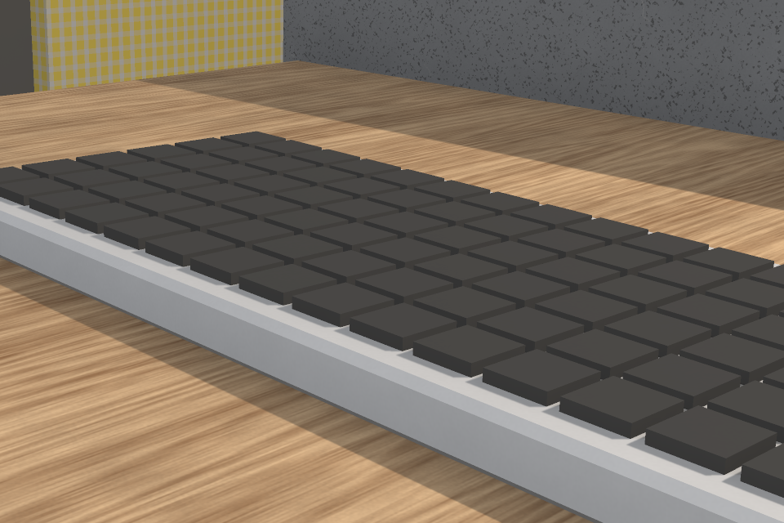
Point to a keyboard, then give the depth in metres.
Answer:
(440, 315), 0.292 metres

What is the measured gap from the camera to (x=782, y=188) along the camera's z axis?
48.8 cm

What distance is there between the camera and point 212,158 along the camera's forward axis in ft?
1.410

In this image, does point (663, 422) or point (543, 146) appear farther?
point (543, 146)

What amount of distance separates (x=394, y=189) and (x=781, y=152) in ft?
0.726

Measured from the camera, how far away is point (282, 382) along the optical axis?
0.291m

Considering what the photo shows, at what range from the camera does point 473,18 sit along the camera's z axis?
674 mm

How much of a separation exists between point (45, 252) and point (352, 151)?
0.638 ft

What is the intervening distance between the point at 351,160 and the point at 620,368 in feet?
0.626

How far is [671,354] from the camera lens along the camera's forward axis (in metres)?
0.268

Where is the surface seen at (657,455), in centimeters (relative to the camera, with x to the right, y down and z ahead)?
(4.5, 3.3, 22.9)

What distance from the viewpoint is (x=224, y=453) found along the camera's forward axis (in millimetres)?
258

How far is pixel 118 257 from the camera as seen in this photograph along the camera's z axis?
0.332 metres

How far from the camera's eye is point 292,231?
349 mm

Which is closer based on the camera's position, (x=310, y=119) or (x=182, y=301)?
(x=182, y=301)

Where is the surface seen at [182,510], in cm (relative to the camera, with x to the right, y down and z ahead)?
(-3.7, 4.3, 23.5)

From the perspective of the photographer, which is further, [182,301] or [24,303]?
[24,303]

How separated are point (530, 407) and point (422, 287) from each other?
6.5 centimetres
